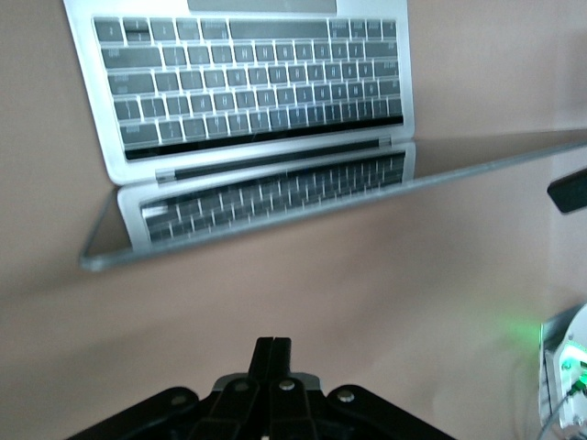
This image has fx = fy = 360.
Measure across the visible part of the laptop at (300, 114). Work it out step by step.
Real size ≈ 30.3 cm
Endpoints: (97, 127), (412, 108)
Apparent size = sqrt((412 - 97)^2 + (127 - 108)^2) = 316 px
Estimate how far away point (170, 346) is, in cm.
32.1
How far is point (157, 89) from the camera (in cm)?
27.8
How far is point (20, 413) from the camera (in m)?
0.280
